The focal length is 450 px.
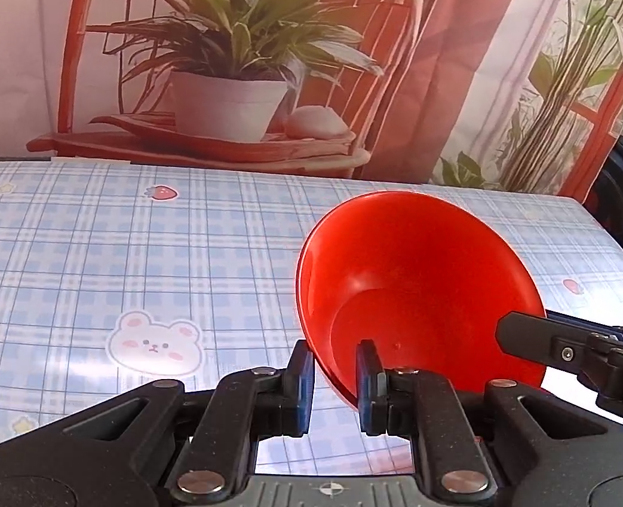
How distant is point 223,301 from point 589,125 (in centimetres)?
70.1

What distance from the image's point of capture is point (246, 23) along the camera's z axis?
449mm

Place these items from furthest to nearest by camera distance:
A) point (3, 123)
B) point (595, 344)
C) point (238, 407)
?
point (3, 123), point (595, 344), point (238, 407)

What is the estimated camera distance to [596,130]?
67.4 cm

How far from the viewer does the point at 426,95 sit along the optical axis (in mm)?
584

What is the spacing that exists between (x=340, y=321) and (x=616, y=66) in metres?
0.73

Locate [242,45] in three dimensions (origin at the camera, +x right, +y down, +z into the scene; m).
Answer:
(-0.081, -0.235, 0.467)

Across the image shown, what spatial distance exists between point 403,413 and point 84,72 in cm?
50.8

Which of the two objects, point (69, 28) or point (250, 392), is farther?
point (69, 28)

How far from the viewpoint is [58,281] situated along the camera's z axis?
30.8cm

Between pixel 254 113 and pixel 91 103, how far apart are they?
205 mm

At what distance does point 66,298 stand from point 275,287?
167mm

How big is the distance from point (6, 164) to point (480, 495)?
50.9 centimetres

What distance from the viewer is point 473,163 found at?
68.9 cm

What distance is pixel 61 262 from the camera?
1.053 feet

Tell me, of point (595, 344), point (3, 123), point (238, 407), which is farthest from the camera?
point (3, 123)

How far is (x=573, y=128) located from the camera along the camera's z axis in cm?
66.2

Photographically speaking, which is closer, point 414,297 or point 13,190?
point 414,297

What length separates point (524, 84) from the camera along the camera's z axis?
588 millimetres

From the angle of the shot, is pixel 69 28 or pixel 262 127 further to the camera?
pixel 262 127

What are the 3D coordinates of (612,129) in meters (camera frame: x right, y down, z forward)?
(0.567, -0.233, 0.683)

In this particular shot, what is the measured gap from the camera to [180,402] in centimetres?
9.2

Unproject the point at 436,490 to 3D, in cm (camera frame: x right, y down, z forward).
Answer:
(1.8, 3.5, 5.7)
